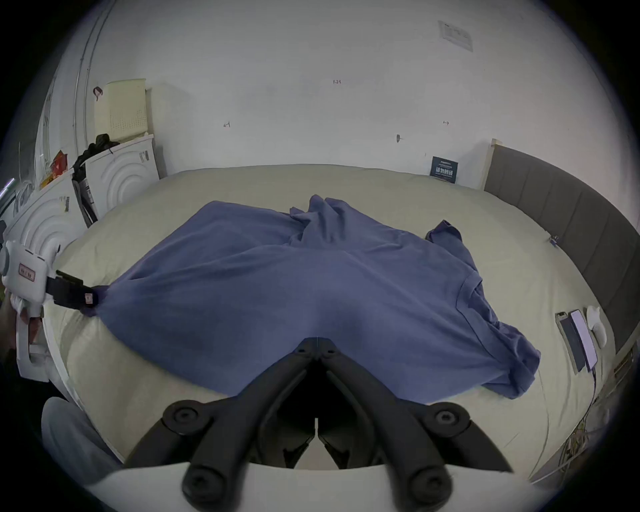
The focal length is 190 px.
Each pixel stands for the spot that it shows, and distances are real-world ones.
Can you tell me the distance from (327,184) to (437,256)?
434 mm

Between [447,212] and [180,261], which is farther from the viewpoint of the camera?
[447,212]

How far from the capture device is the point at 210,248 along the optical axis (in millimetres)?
279

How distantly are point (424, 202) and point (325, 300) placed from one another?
1.532 feet

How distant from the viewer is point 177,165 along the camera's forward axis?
102.0cm

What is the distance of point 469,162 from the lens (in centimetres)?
80.7

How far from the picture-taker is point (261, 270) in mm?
236

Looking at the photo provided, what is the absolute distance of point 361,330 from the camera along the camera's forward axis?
0.19m

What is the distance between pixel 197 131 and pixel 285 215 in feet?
3.80

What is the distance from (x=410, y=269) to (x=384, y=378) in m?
0.16

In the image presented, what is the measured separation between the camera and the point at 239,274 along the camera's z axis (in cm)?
23.3

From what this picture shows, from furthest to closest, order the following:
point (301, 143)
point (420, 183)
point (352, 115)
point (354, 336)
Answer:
point (301, 143) > point (352, 115) > point (420, 183) > point (354, 336)

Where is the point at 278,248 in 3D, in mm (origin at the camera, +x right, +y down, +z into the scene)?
(-60, -11, 267)

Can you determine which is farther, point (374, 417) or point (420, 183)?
point (420, 183)

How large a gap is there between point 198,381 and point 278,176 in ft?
2.35

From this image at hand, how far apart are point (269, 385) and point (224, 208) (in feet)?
1.28

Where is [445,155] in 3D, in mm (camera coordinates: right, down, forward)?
(709, -575, 823)

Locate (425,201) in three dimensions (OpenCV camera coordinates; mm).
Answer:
(317, -165, 502)

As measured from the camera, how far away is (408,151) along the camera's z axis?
2.821 ft

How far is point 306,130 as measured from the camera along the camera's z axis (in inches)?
34.14

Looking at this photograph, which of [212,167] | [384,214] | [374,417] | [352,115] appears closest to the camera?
[374,417]

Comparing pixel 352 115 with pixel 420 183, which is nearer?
pixel 420 183

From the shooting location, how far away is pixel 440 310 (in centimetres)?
20.2
